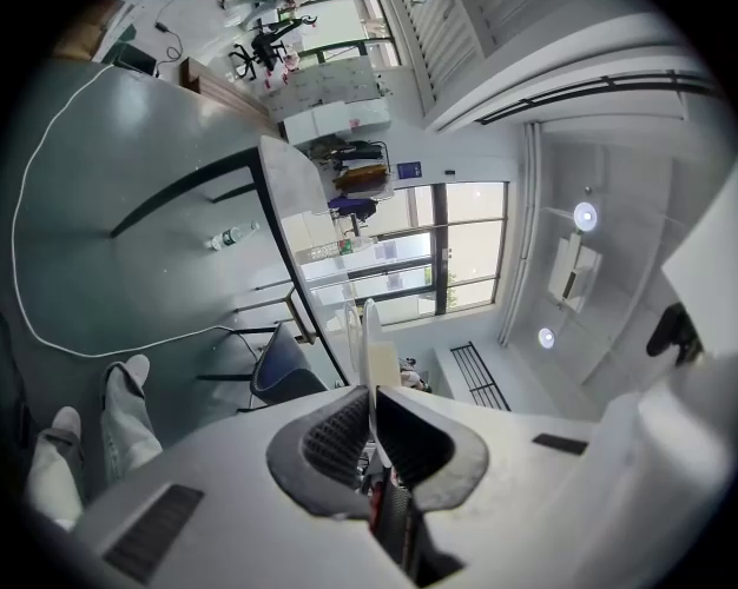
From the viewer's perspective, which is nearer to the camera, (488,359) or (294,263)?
(294,263)

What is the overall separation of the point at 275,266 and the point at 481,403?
5.346m

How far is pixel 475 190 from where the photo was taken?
3.394 m

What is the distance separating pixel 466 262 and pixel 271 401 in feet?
16.180

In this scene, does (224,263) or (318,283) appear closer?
(318,283)

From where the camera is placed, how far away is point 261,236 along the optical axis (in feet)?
4.527

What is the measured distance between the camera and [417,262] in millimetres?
4253

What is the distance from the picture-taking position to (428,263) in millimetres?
4275

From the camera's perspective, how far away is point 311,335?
117.0 centimetres

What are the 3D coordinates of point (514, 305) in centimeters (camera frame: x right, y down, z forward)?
(417.1, 31.4, 424.9)

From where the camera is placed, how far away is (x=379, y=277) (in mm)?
4394

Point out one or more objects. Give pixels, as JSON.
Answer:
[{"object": "plate", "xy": [370, 336]}]

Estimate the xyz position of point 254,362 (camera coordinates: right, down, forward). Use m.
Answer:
(-0.788, 0.464, 1.051)

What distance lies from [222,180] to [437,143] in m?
3.610

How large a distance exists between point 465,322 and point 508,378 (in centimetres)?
208.3

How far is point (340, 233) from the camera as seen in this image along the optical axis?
3689mm

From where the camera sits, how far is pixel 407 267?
430.5cm

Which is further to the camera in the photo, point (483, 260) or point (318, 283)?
point (483, 260)
